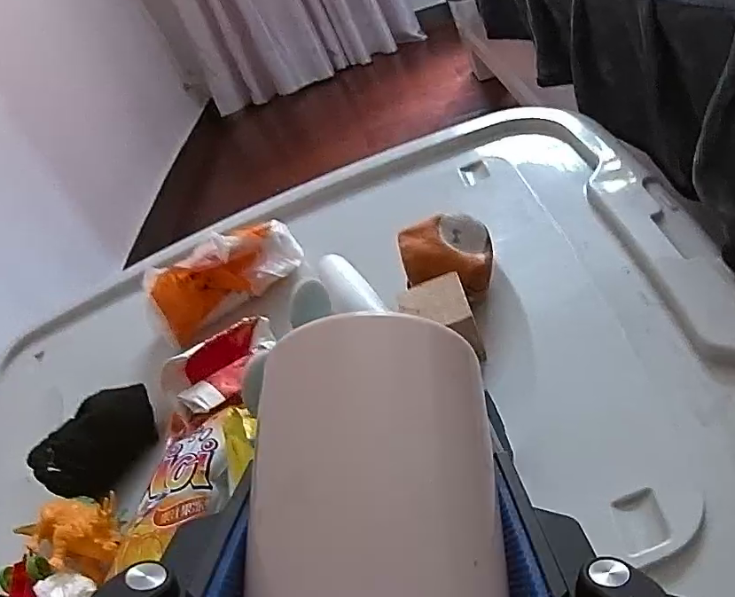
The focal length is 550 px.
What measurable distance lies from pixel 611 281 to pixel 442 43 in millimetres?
1755

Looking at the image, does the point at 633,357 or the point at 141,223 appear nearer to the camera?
the point at 633,357

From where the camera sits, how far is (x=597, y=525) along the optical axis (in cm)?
19.0

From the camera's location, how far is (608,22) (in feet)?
1.173

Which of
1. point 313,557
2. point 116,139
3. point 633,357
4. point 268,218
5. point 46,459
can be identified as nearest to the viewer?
point 313,557

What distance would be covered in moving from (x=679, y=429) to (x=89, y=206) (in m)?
1.262

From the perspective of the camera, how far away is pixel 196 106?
193.2 centimetres

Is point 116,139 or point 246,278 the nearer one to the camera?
point 246,278

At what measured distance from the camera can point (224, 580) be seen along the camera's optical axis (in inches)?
2.89

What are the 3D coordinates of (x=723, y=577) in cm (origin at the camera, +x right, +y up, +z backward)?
(13.3, -10.2, -15.1)

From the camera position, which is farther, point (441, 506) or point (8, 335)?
point (8, 335)

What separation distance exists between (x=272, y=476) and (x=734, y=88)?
0.933ft

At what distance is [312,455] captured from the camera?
0.082 metres

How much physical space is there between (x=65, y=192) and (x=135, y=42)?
2.662 feet

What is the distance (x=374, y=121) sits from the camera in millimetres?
1495

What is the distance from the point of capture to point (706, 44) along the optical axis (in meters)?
0.243

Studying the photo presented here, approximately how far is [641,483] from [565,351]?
0.083 m

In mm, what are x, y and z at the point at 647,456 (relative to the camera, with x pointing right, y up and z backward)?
(119, -65, -202)

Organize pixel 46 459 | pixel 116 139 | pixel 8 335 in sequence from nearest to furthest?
pixel 46 459 → pixel 8 335 → pixel 116 139

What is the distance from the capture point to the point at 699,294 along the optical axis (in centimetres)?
24.0

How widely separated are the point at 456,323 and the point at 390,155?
0.242 meters

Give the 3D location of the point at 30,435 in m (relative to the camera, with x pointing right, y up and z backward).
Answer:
(-0.293, -0.112, -0.396)

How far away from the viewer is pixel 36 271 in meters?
0.921
